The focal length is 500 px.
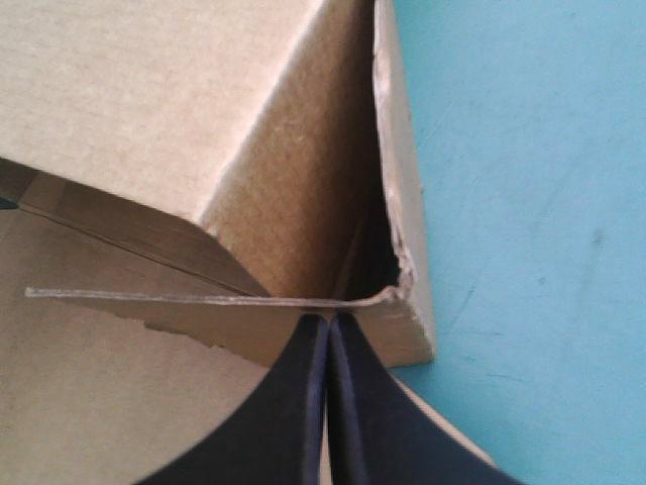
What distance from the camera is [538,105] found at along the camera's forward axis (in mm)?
302

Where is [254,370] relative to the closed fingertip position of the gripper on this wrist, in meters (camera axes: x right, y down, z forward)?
(-0.040, 0.056, 0.169)

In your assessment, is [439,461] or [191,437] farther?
[191,437]

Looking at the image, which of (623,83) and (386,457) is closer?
(386,457)

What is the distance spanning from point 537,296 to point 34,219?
0.338 meters

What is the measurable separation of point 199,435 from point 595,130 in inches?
11.22

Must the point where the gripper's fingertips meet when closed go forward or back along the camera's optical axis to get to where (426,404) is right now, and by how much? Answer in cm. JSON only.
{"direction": "forward", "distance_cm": 14.1}

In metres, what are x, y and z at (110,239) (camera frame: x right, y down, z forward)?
(-0.145, 0.014, 0.344)

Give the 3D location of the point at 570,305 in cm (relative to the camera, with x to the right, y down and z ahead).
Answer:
(13.0, 4.5, 26.4)

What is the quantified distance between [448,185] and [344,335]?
213 mm

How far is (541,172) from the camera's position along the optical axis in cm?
28.9

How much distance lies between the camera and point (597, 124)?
29.0cm

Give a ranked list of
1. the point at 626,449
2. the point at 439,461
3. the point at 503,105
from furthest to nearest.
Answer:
1. the point at 503,105
2. the point at 626,449
3. the point at 439,461

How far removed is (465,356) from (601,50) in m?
0.200

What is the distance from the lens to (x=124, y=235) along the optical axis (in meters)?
0.342

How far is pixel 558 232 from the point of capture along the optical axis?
276 mm

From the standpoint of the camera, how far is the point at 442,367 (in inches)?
10.61

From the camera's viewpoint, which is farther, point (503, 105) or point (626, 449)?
point (503, 105)

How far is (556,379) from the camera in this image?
25.5 cm

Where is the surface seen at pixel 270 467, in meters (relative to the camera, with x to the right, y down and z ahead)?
(-0.006, 0.031, 0.062)

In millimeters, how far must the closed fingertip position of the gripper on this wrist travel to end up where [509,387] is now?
175

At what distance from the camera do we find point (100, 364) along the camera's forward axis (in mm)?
314

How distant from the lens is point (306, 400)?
8.1cm

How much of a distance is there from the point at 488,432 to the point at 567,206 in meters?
0.129

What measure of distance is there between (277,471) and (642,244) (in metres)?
0.268

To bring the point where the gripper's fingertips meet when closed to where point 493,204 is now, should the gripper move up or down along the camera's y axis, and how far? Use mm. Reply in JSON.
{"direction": "up", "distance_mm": 40}

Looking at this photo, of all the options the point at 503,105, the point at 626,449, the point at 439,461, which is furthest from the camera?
the point at 503,105
